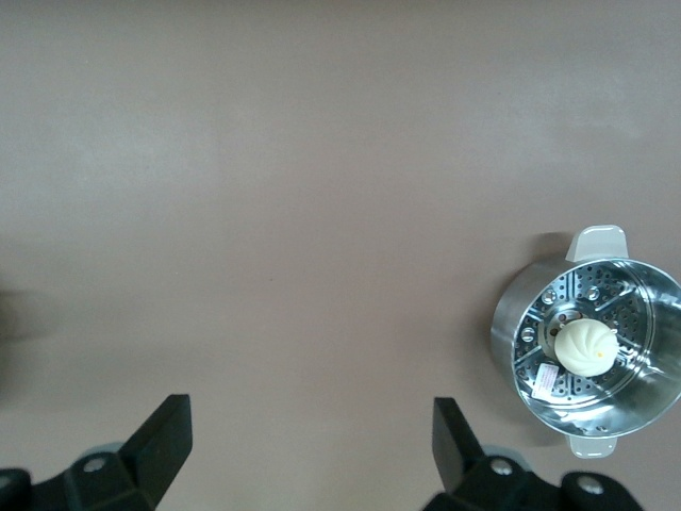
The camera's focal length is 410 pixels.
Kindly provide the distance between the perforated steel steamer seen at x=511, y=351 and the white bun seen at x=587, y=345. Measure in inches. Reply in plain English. Straight-line distance, the perforated steel steamer seen at x=511, y=351 to the white bun seen at x=587, y=345: 4.6 in.
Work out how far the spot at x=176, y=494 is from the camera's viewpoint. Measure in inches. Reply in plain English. Relative to the camera, the spot at x=176, y=494 sits at a depth of 24.8 in.
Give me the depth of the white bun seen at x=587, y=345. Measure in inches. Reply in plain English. The estimated depth of the white bun seen at x=587, y=345 from the camera is 21.6 in.
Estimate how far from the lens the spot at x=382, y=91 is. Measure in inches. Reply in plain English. The range from the camera to the spot at x=382, y=91 is 21.1 in.
